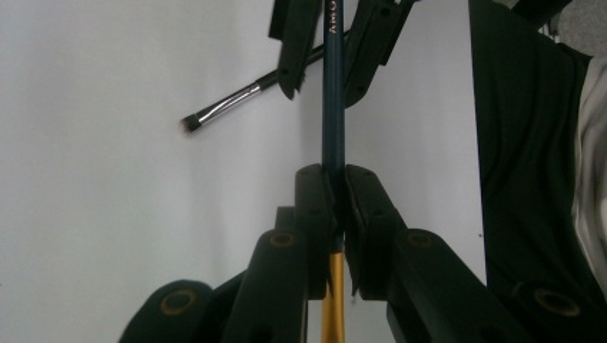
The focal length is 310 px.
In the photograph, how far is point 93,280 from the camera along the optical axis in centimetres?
16.0

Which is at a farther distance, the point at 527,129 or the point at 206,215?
the point at 527,129

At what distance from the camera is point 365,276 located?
0.076 meters

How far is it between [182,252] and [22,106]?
11.7cm

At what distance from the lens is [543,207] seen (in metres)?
0.326

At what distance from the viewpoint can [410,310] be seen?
0.214 feet

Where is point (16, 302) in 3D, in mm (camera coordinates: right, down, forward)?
(-142, 65, 153)

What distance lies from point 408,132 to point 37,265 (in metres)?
0.223

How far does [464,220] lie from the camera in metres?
0.204

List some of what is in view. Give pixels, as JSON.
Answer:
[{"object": "dark blue handle", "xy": [332, 129]}]

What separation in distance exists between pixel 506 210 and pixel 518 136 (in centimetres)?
8.3

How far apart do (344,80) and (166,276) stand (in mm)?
139

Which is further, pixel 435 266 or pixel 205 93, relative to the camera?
pixel 205 93

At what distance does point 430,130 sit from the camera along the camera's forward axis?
0.208m

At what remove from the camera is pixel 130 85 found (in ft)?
0.584

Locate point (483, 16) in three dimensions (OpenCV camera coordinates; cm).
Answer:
(19.9, -17.3, 34.3)

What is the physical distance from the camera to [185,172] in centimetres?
17.6

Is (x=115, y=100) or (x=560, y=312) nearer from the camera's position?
(x=560, y=312)
